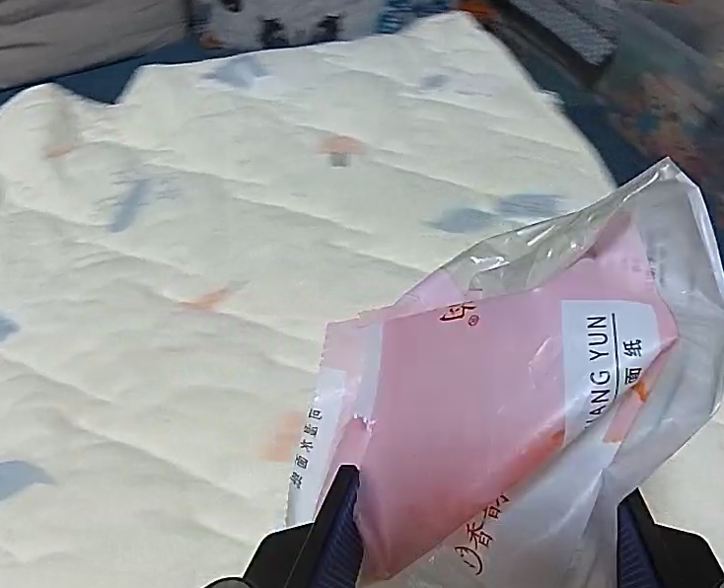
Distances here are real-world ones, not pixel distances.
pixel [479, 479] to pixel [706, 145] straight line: 92.5 centimeters
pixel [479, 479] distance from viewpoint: 10.2 centimeters
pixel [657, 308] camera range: 10.3 centimeters
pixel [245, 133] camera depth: 37.7 centimeters
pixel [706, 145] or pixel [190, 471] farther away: pixel [706, 145]
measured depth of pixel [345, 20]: 123.3 centimeters
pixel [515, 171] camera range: 36.5 centimeters
